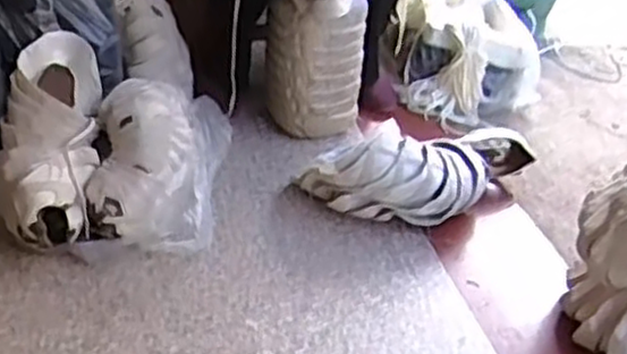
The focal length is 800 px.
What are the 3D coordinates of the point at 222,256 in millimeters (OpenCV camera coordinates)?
(-154, 135, 1335)

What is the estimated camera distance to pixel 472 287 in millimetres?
1367

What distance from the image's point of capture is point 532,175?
1.758m

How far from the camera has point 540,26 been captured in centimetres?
236.3

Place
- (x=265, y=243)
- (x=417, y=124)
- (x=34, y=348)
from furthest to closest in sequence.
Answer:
(x=417, y=124) → (x=265, y=243) → (x=34, y=348)

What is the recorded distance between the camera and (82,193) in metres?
1.294

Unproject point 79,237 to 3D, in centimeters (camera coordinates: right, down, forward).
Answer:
(-38.3, 9.9, 127.6)

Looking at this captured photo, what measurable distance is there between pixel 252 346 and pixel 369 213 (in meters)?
0.391

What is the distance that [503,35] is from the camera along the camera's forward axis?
1911 mm

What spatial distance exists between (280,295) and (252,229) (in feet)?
0.568

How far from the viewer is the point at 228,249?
135.1cm

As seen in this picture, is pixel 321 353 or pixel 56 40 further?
pixel 56 40

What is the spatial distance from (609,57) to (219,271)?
5.487 ft

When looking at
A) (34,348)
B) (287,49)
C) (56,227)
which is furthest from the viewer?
(287,49)

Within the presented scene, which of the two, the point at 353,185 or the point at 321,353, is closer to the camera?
the point at 321,353

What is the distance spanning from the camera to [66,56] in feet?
4.751

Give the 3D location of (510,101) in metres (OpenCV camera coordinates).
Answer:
(0.471, -0.180, 1.970)

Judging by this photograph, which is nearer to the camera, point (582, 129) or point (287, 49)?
point (287, 49)

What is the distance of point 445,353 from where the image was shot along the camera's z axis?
120.8 cm

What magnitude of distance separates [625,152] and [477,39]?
0.466 m

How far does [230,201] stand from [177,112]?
18.9cm

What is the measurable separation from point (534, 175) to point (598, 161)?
0.731ft

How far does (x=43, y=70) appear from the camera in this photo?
1.429 m
